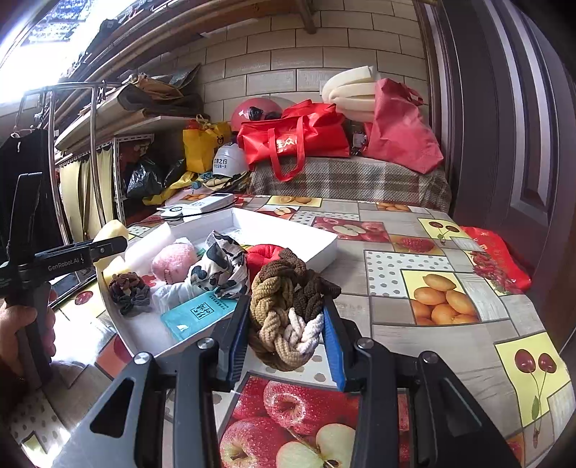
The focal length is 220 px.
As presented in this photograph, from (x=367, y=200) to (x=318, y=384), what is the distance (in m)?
0.699

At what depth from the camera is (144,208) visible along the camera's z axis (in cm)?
112.0

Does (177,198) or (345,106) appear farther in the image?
(177,198)

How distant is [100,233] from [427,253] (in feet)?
1.681

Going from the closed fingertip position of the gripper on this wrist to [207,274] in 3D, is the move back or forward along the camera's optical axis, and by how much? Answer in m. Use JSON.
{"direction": "forward", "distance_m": 0.070}

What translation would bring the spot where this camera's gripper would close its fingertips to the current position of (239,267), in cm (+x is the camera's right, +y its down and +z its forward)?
(-4.5, -1.5, 7.5)

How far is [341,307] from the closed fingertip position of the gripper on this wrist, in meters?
0.139

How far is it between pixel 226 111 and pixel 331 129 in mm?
705

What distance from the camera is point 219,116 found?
3.541ft

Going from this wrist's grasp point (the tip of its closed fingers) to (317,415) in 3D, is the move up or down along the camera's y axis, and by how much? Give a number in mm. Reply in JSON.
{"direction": "down", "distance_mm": 91}

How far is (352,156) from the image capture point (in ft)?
2.574

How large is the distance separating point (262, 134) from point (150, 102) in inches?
21.71

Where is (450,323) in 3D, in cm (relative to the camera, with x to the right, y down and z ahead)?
(19.6, 9.4, 19.7)

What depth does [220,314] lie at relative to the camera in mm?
191

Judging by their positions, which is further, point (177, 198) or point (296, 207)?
point (177, 198)

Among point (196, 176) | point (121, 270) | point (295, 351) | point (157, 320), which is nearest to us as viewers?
point (295, 351)

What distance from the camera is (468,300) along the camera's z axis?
221 millimetres

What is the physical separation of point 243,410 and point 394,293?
0.226 m

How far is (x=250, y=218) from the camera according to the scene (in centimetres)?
44.0

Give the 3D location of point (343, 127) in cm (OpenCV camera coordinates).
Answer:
(24.7, -49.3, 82.4)

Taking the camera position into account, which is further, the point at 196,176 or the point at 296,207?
the point at 196,176

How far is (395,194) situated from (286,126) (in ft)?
1.504

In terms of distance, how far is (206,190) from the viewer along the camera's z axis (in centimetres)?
90.7

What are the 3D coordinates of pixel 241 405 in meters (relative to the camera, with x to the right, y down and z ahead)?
(-0.034, 0.125, 0.137)

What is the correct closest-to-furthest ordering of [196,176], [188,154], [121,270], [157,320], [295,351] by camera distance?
[295,351] < [157,320] < [121,270] < [188,154] < [196,176]

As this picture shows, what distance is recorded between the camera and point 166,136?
109.9cm

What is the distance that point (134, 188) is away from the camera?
3.058 ft
